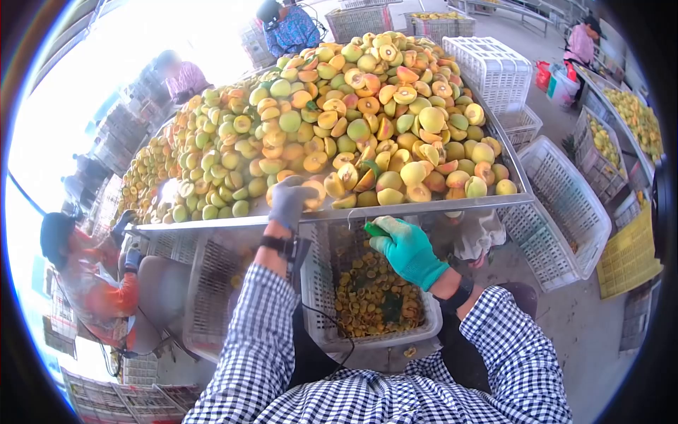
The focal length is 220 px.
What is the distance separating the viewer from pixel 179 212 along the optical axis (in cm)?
63.5

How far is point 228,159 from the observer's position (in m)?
0.626

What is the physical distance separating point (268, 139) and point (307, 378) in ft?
2.440

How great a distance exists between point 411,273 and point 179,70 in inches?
92.57

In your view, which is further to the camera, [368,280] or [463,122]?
[368,280]

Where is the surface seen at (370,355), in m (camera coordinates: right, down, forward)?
(0.121, 0.550, 0.675)

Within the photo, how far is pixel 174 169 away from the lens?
34.16 inches

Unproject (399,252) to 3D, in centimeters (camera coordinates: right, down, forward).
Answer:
(8.9, 6.3, 30.5)

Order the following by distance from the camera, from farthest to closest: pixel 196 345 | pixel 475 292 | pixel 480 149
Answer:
pixel 196 345
pixel 480 149
pixel 475 292

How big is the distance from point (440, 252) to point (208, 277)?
95.0 cm

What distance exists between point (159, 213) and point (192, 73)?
4.858 feet

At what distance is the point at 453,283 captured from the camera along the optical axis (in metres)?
0.268

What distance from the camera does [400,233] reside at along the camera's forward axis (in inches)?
12.22

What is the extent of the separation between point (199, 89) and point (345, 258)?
6.172 feet

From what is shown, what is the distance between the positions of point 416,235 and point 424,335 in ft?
1.007

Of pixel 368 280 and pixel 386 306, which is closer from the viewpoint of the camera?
pixel 386 306

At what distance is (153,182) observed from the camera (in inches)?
35.38

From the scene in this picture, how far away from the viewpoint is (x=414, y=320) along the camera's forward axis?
0.659 metres

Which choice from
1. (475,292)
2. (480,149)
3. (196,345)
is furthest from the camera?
(196,345)

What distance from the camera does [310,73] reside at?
579 millimetres

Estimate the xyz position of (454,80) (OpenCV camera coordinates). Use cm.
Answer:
(40.2, -44.4, 58.0)

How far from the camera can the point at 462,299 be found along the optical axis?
9.93 inches

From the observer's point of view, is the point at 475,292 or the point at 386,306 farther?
the point at 386,306
